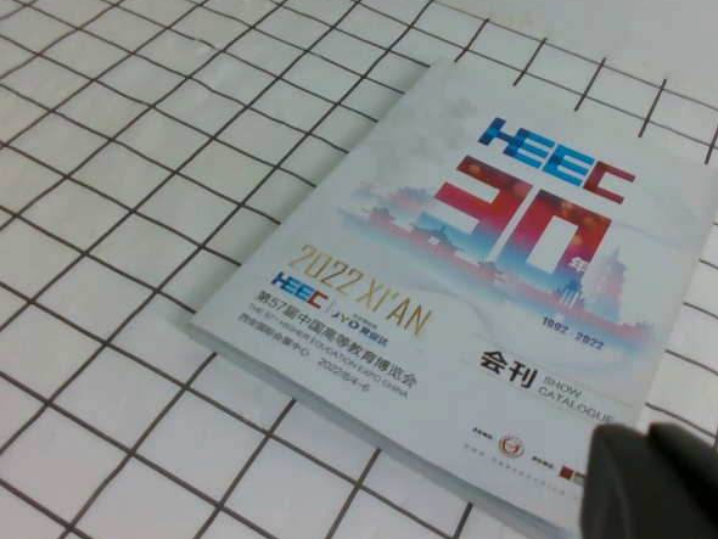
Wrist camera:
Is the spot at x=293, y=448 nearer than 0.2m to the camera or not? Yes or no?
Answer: no
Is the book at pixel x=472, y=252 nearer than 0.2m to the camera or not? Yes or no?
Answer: no
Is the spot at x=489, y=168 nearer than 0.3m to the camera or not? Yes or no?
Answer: no
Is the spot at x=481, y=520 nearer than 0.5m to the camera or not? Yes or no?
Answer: yes
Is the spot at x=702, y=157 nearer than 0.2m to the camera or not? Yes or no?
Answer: no
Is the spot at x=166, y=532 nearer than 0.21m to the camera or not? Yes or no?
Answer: no
